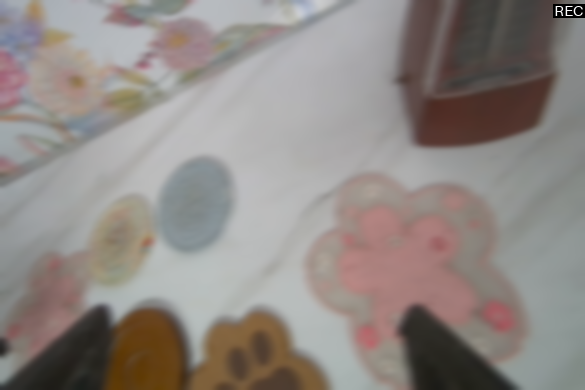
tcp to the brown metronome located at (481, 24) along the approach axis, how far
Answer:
13.3 centimeters
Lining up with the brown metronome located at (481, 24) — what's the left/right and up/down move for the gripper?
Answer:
Right 14.4 centimeters and up 7.3 centimeters
